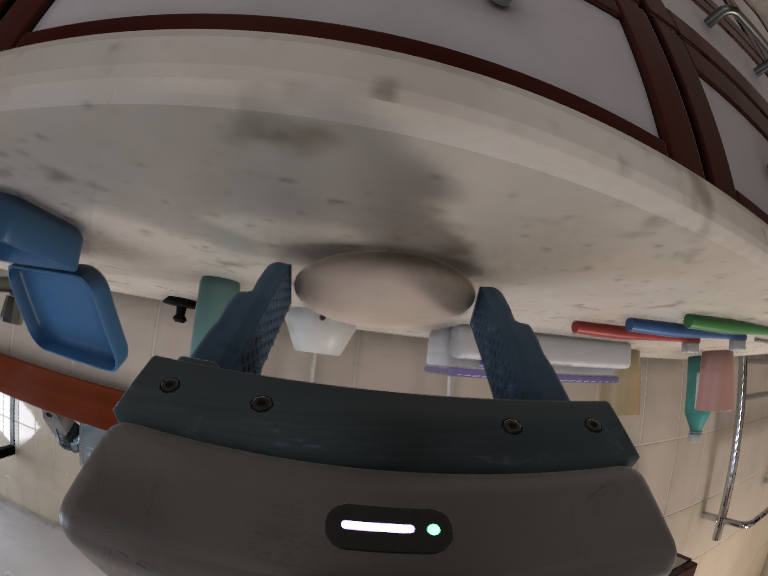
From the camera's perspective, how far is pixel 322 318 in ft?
1.136

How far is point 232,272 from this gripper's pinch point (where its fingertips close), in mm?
111

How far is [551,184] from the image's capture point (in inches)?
3.05

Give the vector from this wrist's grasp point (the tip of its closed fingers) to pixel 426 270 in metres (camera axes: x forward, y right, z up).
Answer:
(-0.025, 0.016, 0.009)

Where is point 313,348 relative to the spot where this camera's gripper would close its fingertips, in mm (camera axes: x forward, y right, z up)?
(189, -68, -55)

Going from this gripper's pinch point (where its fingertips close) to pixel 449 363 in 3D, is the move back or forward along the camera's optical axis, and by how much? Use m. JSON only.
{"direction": "forward", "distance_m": 0.193}

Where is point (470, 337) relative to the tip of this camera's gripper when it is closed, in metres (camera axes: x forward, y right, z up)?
(0.172, 0.079, -0.042)

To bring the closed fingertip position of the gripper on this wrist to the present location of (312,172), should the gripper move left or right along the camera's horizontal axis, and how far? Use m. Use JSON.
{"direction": "left", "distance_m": 0.017}

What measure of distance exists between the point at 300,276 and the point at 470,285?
0.069m

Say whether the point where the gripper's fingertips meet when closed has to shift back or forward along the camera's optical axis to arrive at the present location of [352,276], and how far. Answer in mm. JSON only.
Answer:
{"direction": "back", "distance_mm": 25}

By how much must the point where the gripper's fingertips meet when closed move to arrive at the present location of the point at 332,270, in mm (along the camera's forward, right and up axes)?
(-24, -19, 10)

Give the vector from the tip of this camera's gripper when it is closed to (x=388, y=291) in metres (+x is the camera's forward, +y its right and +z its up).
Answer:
(-0.024, 0.002, 0.002)

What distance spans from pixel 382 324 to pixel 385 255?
0.115ft

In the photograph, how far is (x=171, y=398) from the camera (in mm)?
64

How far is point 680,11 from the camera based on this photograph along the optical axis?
6.80 inches

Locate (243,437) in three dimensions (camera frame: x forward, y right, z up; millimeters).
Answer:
(60, -25, -27)

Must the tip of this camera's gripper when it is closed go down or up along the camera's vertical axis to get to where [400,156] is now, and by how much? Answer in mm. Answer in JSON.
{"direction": "up", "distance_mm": 31}

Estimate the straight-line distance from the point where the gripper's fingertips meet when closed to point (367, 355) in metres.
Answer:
0.393

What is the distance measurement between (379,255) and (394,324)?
0.115 feet

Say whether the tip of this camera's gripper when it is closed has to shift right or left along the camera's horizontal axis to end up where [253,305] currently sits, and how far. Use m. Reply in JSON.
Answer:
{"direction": "left", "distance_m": 0.044}
